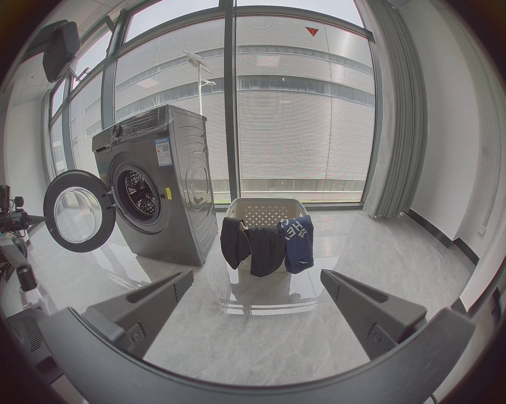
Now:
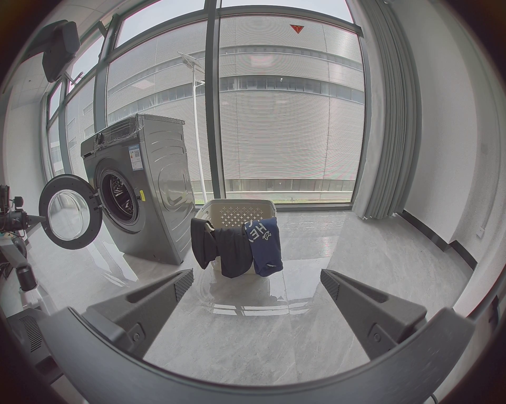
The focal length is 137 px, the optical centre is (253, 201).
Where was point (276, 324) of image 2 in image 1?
[309, 319]
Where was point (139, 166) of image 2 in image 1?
[167, 161]
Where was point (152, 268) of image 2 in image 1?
[172, 270]
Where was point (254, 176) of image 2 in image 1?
[270, 176]
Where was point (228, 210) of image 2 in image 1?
[253, 208]
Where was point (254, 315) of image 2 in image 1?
[287, 313]
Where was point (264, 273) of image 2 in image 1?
[295, 270]
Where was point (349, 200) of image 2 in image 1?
[358, 199]
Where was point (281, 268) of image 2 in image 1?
[311, 265]
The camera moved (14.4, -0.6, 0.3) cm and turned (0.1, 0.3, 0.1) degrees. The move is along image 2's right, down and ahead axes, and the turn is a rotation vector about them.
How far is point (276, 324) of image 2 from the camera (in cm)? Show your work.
In image 1: (309, 319)
Lens distortion: too large to triangulate
Depth by eye ~ 45.4 cm
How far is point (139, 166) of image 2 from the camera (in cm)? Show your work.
In image 1: (167, 161)
Lens distortion: too large to triangulate
Depth by eye ~ 46.9 cm
